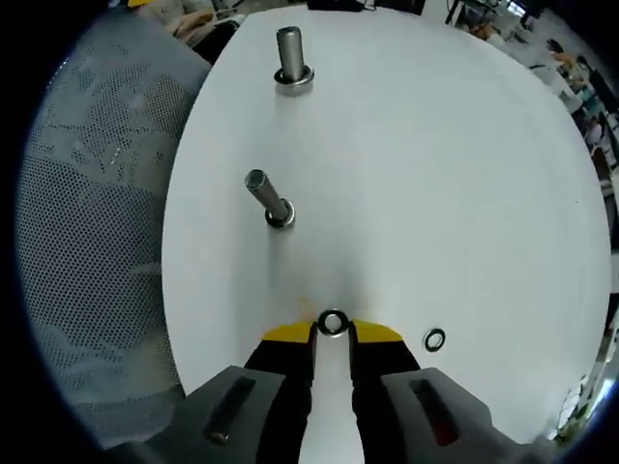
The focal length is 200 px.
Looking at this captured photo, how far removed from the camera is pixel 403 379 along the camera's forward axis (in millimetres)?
54

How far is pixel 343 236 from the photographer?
0.135m

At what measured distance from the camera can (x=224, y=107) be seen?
0.533 ft

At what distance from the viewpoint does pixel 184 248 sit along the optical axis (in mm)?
135

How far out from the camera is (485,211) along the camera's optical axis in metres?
0.136

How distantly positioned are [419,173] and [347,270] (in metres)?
0.093

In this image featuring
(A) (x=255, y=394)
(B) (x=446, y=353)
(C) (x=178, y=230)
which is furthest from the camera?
(C) (x=178, y=230)

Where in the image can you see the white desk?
(464, 173)

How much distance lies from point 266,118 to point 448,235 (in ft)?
0.587

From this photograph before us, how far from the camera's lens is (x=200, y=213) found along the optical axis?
0.141m

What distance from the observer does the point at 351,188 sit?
14.1cm

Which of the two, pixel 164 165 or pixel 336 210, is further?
pixel 164 165

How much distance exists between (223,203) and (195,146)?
0.075 meters

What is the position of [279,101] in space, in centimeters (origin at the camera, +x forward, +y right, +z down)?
(16.1, -4.0, -12.2)

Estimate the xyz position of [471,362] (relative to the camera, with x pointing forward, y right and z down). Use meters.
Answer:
(0.112, 0.128, 0.112)

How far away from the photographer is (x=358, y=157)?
0.146 meters

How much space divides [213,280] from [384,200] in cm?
13.6

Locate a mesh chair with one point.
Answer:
(97,242)

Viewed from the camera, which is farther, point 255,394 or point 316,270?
point 316,270

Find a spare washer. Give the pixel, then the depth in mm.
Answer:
(434, 339), 119 mm
